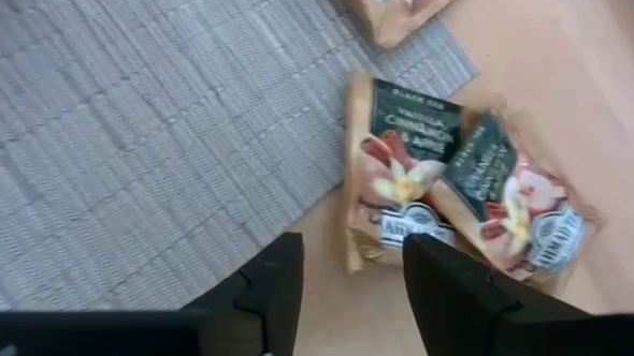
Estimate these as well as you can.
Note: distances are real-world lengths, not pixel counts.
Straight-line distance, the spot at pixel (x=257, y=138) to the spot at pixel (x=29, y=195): 0.073 meters.
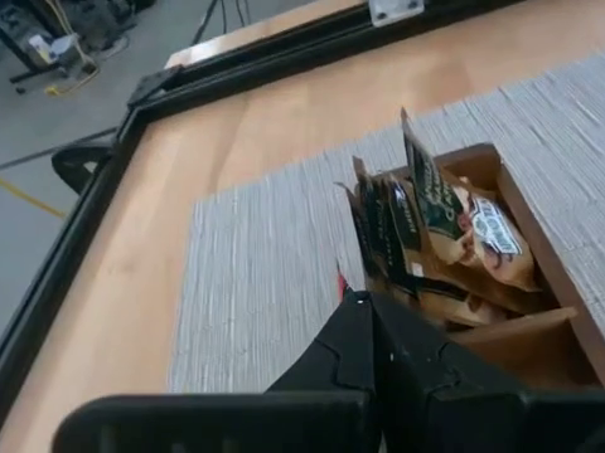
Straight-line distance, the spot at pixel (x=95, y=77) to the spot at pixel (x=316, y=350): 4.196 meters.
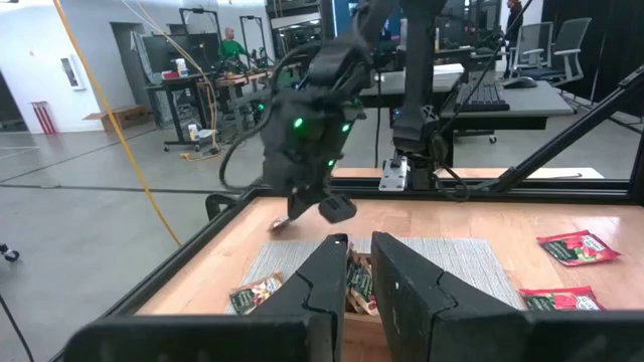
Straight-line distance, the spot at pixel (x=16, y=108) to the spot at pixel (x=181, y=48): 4.434 meters.
